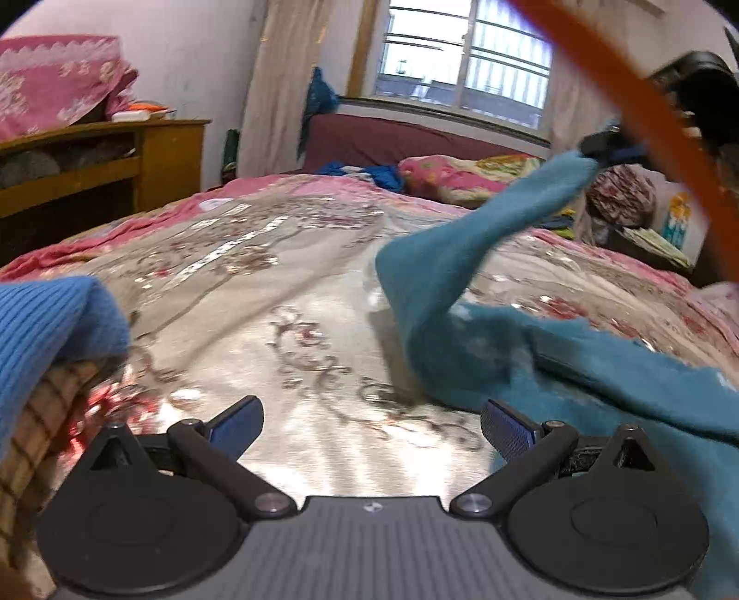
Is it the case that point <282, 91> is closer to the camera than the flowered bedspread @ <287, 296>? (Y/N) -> N
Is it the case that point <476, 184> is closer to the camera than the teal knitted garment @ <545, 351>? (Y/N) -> N
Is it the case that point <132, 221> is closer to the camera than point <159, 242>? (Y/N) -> N
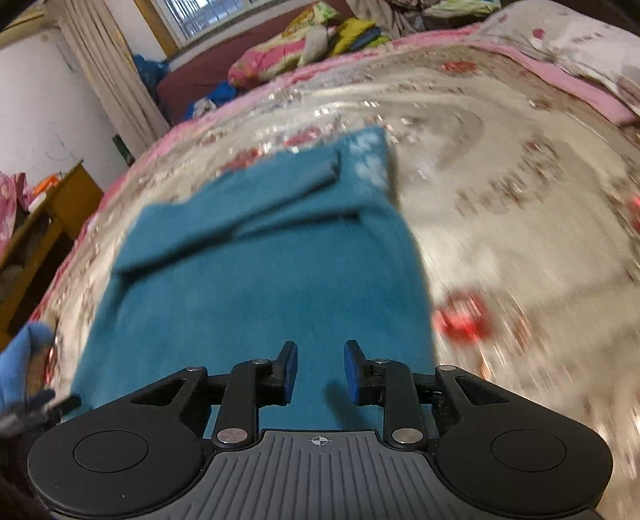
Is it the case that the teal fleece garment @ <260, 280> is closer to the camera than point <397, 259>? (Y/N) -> N
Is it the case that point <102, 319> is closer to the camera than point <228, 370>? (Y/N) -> N
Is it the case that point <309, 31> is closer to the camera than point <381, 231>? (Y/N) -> N
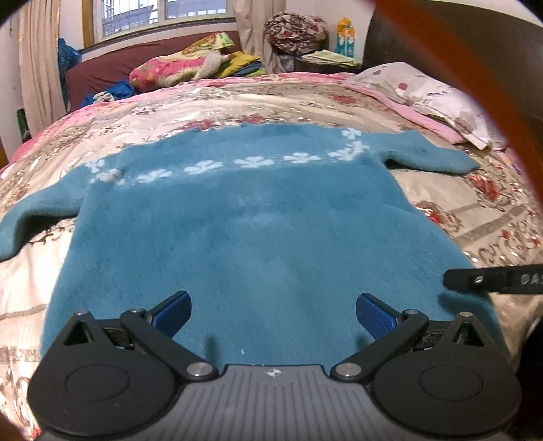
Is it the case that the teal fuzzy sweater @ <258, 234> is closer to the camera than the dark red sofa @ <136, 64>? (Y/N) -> Y
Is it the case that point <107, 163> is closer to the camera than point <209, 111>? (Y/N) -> Y
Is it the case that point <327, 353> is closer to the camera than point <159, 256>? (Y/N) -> Y
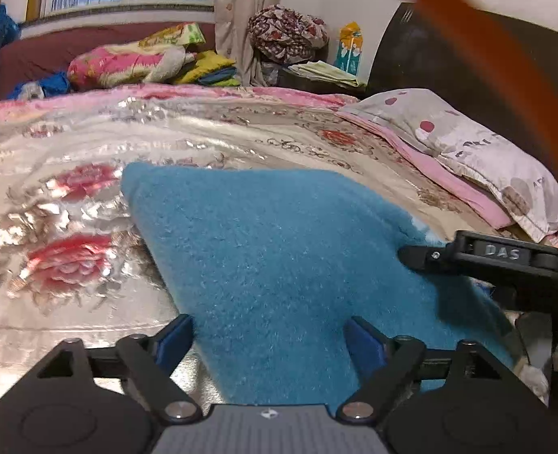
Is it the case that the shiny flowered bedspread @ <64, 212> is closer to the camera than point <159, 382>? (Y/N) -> N
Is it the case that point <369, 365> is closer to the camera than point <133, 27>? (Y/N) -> Y
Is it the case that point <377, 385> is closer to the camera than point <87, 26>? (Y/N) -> Y
